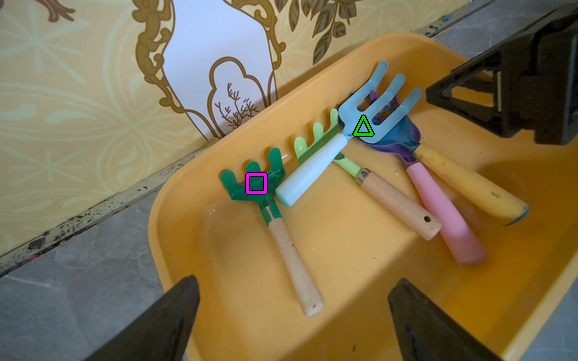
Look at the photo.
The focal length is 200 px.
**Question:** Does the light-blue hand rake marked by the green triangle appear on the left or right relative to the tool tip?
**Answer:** right

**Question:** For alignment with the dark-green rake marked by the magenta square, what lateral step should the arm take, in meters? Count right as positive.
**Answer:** -0.040

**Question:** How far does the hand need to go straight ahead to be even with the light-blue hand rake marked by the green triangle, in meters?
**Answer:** 0.191

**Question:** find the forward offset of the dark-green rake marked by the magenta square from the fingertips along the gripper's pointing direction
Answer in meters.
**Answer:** 0.147

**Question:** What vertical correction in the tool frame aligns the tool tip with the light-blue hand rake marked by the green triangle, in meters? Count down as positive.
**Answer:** -0.025

